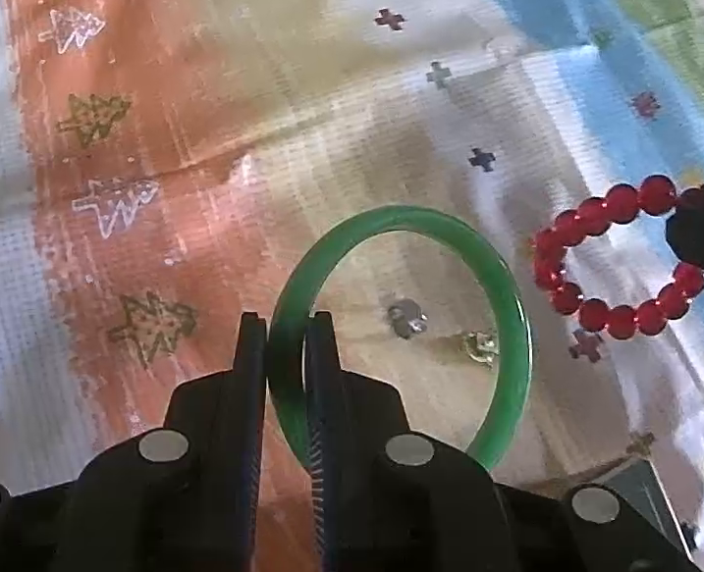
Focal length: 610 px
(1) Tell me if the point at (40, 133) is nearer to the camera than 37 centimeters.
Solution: yes
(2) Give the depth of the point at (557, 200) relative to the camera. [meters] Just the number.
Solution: 0.318
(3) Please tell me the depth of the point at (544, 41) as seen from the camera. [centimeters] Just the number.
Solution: 35.8
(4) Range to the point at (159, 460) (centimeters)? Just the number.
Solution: 7.8
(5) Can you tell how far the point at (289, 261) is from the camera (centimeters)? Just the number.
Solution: 28.9
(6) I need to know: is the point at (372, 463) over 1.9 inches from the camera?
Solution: yes
